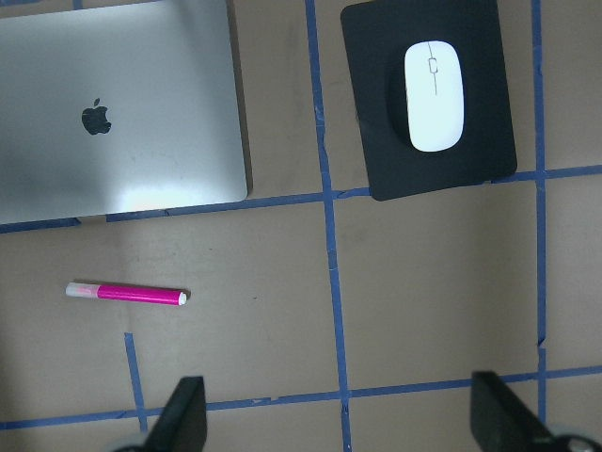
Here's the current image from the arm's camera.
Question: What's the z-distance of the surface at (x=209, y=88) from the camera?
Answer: The camera is 0.47m from the surface at (x=209, y=88).

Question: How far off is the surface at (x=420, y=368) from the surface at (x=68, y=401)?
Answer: Roughly 0.43m in a straight line.

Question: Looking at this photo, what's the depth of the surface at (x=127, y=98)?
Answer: Its depth is about 0.47m.

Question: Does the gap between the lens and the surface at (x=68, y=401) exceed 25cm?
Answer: Yes

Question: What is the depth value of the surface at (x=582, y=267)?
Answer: Around 0.51m.

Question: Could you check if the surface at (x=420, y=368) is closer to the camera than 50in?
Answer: Yes

